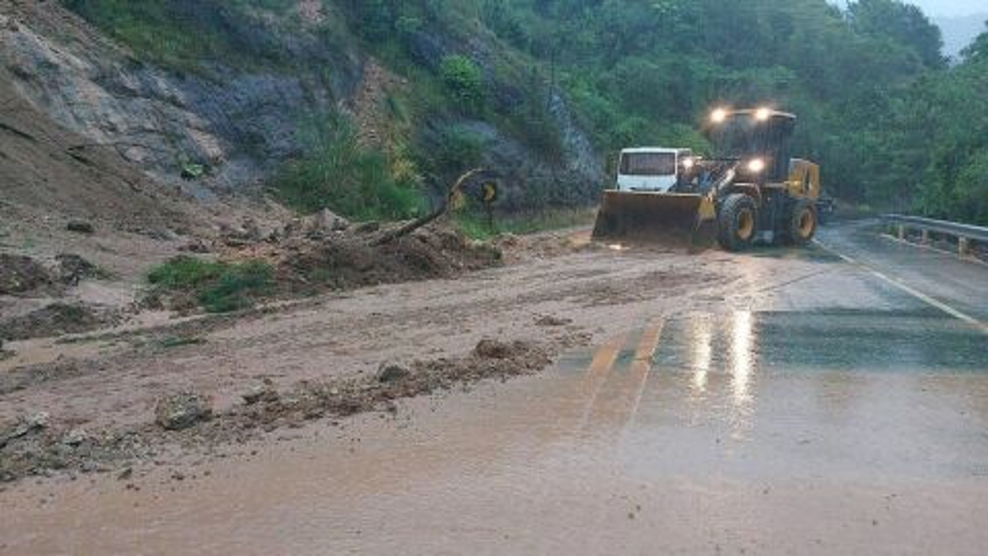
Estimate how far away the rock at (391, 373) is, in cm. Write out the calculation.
Edge pixels: (376, 375), (410, 372)
Actual size ~ 27.2 cm
Size in pixels = sqrt((410 - 376)**2 + (375 - 372)**2) = 34 px
Focal length ~ 1000 px
Distance = focal length * actual size / size in pixels = 1000 * 27.2 / 34 = 800.0 cm
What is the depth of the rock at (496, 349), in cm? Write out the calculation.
Edge pixels: (474, 347), (513, 350)
Actual size ~ 35.0 cm
Size in pixels = sqrt((513 - 474)**2 + (350 - 347)**2) = 39 px
Distance = focal length * actual size / size in pixels = 1000 * 35.0 / 39 = 897.4 cm
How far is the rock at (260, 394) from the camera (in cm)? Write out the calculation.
Edge pixels: (242, 399), (277, 390)
Actual size ~ 26.2 cm
Size in pixels = sqrt((277 - 242)**2 + (399 - 390)**2) = 36 px
Distance = focal length * actual size / size in pixels = 1000 * 26.2 / 36 = 727.8 cm
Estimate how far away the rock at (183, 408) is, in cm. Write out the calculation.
Edge pixels: (154, 421), (211, 404)
Actual size ~ 39.4 cm
Size in pixels = sqrt((211 - 154)**2 + (421 - 404)**2) = 59 px
Distance = focal length * actual size / size in pixels = 1000 * 39.4 / 59 = 667.8 cm
